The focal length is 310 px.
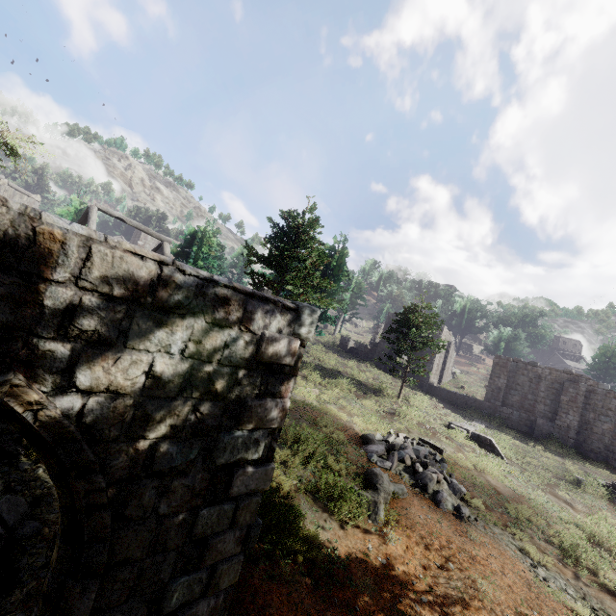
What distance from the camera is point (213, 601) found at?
383 cm

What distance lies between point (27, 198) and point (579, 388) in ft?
158

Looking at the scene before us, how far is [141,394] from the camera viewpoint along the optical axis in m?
2.89

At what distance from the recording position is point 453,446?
16.4 meters

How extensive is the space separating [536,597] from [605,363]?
49.3 m

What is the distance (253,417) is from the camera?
12.5 feet

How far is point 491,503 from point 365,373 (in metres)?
15.6

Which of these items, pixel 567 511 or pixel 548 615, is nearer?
pixel 548 615

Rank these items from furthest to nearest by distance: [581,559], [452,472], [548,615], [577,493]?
1. [577,493]
2. [452,472]
3. [581,559]
4. [548,615]

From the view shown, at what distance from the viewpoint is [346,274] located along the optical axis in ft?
96.3

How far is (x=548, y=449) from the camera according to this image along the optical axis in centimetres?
2247

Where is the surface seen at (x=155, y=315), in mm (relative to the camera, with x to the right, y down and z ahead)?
(-1425, 67, 2877)

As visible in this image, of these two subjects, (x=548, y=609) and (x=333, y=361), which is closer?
(x=548, y=609)

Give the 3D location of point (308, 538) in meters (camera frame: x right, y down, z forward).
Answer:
(0.01, 4.86, 6.49)

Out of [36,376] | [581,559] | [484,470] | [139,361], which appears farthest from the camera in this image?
[484,470]

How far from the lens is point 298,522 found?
21.5 ft

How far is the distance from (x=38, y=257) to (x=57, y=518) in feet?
19.3

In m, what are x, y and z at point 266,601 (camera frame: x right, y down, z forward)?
(-0.68, 4.75, 4.99)

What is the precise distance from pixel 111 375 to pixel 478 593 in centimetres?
896

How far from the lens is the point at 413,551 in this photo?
296 inches

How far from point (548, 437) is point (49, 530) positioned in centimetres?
3076

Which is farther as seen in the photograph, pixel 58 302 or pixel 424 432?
pixel 424 432

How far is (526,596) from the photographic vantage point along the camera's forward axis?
7.46 meters
